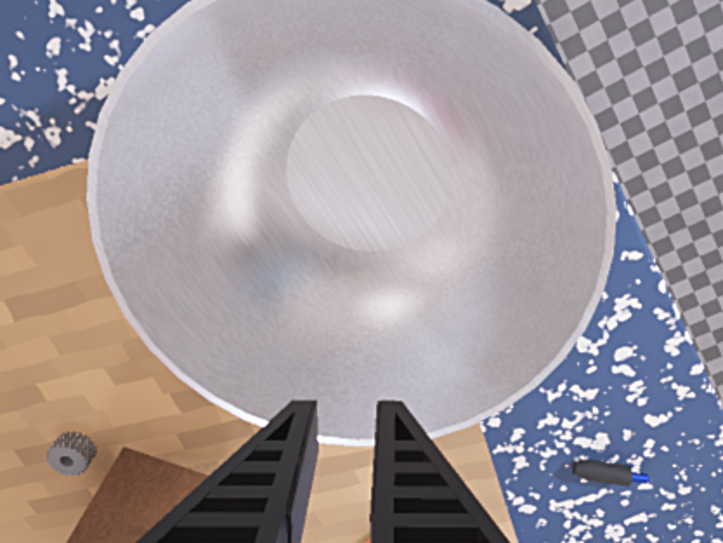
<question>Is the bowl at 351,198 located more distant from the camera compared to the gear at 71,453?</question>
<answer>No.</answer>
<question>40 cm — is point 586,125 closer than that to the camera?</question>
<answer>Yes.</answer>
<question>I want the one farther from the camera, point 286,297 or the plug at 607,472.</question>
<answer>plug at 607,472</answer>
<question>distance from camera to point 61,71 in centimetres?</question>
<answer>28.8</answer>
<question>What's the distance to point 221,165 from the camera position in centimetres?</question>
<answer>28.1</answer>
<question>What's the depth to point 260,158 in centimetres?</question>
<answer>28.8</answer>
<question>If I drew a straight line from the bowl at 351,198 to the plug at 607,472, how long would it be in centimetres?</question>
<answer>20.6</answer>
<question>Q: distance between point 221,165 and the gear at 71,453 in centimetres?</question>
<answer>20.1</answer>
